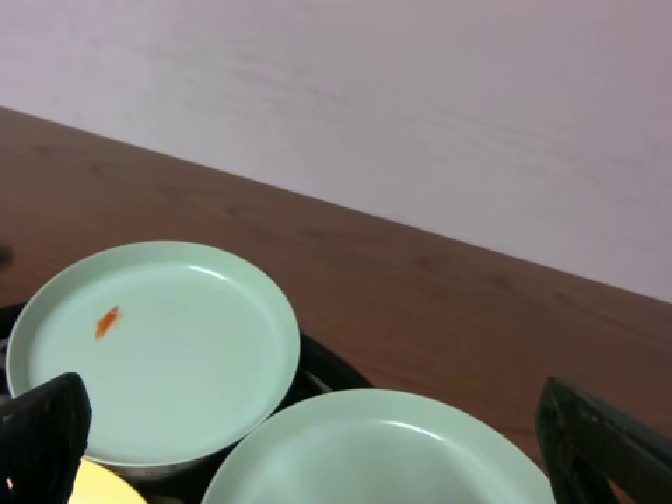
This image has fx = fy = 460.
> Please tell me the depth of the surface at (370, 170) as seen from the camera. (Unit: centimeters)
57.3 centimeters
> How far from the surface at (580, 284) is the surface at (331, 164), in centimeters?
33.3 centimeters
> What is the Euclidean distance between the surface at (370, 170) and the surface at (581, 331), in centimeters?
29.2 centimeters
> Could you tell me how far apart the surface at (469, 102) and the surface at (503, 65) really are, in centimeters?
4.9 centimeters
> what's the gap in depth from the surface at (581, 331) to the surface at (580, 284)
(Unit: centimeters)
8.8 centimeters
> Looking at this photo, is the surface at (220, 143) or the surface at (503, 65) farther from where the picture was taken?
The surface at (220, 143)
